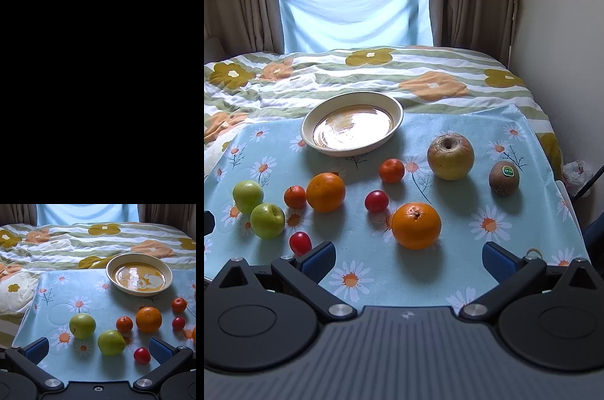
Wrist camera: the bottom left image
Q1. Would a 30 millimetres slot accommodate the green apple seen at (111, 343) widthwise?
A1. No.

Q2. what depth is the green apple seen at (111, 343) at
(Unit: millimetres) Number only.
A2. 278

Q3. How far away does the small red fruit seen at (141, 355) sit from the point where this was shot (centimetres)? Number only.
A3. 27.5

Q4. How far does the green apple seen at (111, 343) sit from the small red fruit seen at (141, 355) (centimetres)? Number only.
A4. 6.3

